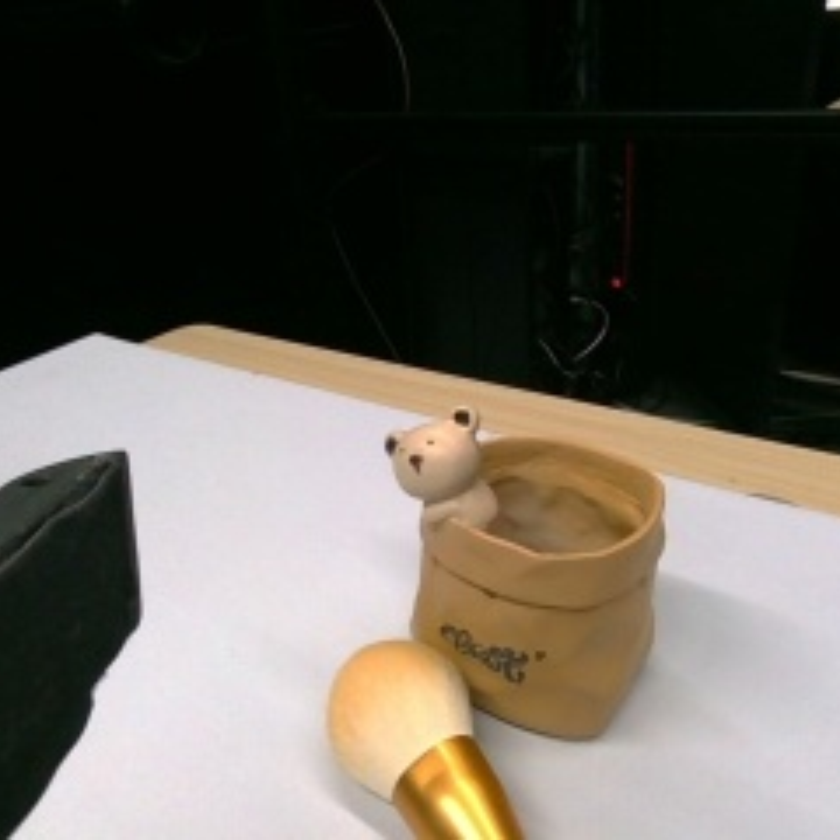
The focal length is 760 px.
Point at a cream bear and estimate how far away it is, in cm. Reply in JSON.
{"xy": [432, 449], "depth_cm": 22.8}
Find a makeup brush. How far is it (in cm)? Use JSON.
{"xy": [400, 740], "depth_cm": 22.4}
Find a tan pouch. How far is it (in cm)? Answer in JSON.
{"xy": [537, 586], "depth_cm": 22.1}
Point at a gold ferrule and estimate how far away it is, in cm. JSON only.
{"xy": [453, 803], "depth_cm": 20.9}
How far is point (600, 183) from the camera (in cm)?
166.2
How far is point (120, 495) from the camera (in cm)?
8.5
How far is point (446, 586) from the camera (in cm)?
24.3
